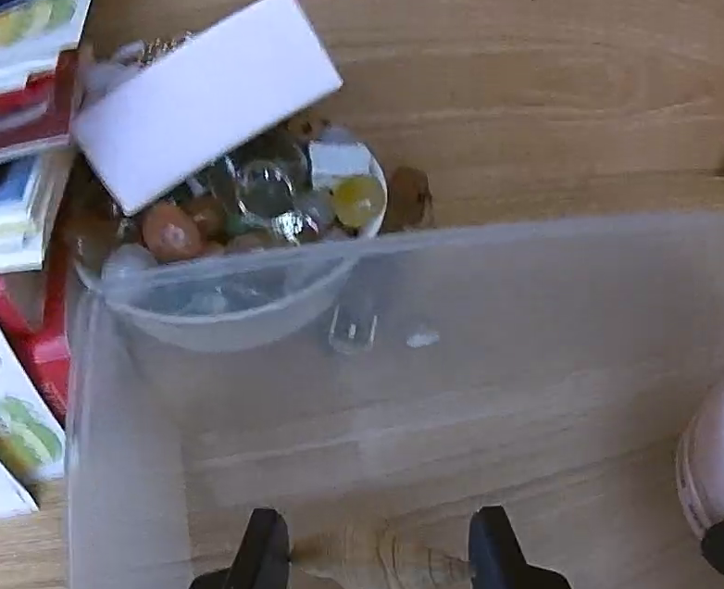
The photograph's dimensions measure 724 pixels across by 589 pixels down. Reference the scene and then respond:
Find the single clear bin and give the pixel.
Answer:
[567,301]

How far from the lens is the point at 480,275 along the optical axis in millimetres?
158

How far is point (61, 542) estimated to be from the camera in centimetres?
15.6

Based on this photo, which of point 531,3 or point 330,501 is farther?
point 531,3

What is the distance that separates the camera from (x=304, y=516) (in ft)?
0.548

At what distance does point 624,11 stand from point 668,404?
0.181m

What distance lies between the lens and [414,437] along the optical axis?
186 mm

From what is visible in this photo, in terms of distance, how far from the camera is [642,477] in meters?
0.177

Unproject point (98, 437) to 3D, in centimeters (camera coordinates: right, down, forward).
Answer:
(-5.6, 2.9, 11.0)

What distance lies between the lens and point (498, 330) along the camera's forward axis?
0.601ft

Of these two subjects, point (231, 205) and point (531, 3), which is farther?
point (531, 3)

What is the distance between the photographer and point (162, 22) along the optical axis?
18.8 cm

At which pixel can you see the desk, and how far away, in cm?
(519, 13), 22.2 cm

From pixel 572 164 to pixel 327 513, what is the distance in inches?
8.77

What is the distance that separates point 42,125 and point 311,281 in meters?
0.079

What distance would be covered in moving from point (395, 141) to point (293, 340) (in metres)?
0.121

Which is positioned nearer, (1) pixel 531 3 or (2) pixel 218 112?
(2) pixel 218 112

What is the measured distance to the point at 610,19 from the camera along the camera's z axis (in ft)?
0.754

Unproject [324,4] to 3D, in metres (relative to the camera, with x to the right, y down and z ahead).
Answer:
(-0.015, -0.113, 0.201)
